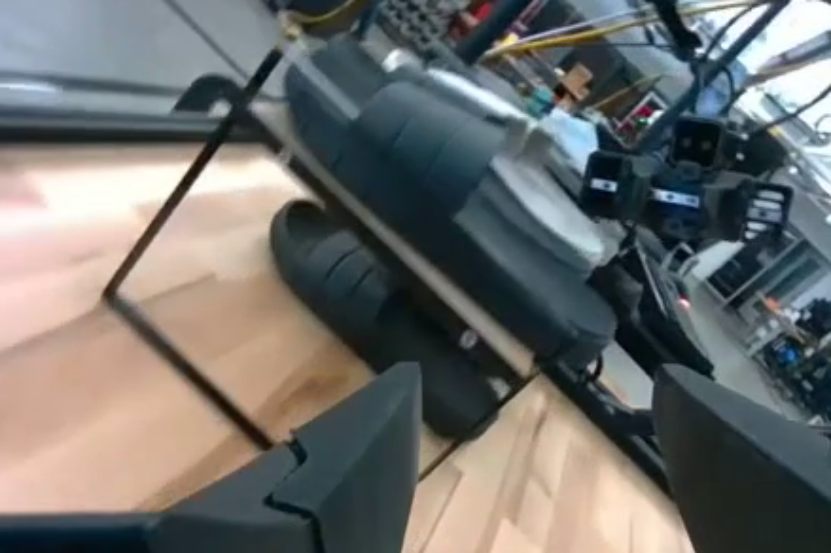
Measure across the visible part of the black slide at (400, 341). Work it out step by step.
Physical span ≈ 24.0 cm
Edge pixels: (276, 216), (486, 427)
Span in pixels = √((486 − 276)² + (427 − 216)²) = 298 px
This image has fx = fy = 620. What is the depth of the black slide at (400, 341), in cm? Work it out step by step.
Depth = focal length × physical span ÷ span in pixels = 620 × 24.0 ÷ 298 = 49.9 cm
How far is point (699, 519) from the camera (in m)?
0.087
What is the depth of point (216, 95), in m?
0.575
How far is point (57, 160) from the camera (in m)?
0.386
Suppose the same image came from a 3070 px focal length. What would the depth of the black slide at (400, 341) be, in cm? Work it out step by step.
Depth = focal length × physical span ÷ span in pixels = 3070 × 24.0 ÷ 298 = 247.2 cm
